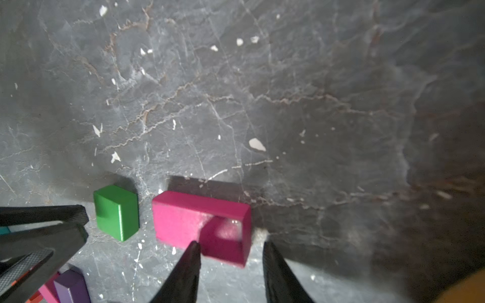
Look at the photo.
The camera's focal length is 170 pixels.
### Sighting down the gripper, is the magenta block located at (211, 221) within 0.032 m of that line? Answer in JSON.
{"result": true}

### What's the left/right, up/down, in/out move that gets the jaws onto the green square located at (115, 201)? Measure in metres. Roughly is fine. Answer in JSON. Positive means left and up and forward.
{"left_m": 0.09, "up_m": 0.00, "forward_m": 0.03}

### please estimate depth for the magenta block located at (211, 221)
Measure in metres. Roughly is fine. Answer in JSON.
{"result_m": 0.09}

